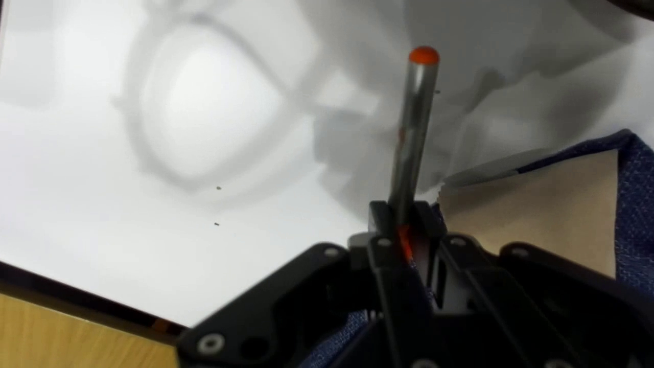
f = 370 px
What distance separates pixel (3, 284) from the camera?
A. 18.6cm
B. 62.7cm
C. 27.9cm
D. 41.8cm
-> C. 27.9cm
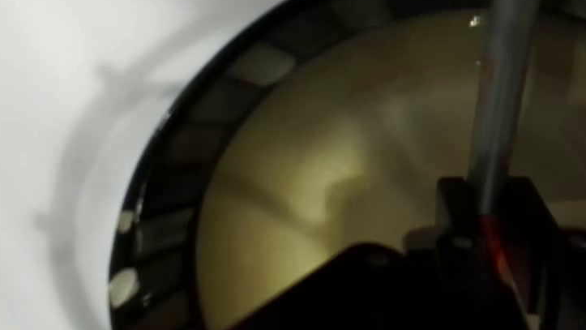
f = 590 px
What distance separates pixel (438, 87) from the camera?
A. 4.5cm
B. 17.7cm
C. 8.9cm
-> B. 17.7cm
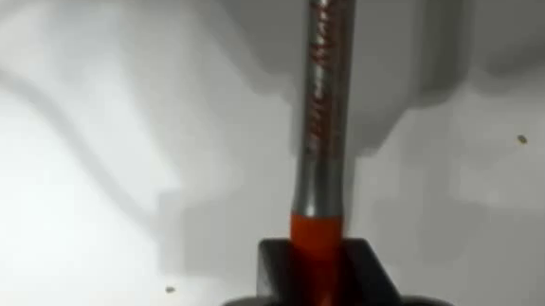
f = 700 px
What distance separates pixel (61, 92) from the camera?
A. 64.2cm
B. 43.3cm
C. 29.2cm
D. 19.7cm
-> D. 19.7cm
